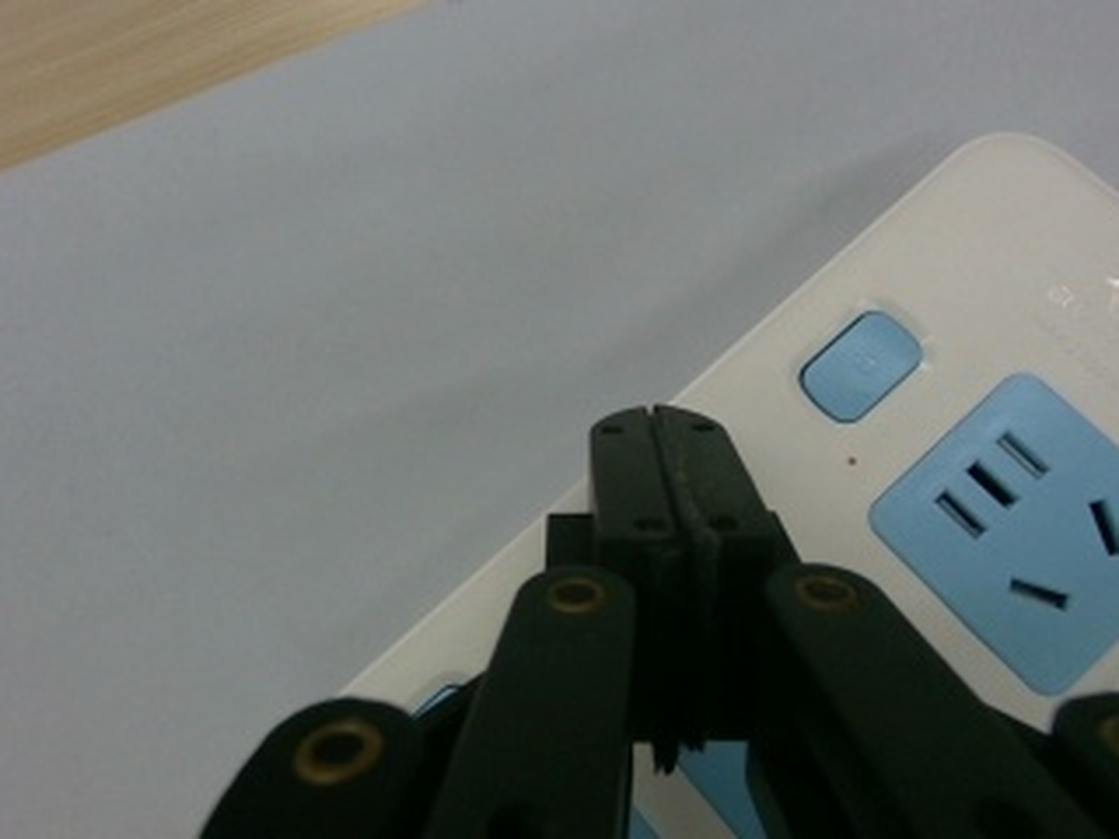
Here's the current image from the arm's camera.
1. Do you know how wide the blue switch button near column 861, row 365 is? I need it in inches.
0.5 in
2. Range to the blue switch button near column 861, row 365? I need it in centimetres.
11.5 cm
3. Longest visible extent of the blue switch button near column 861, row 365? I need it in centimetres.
1.8 cm
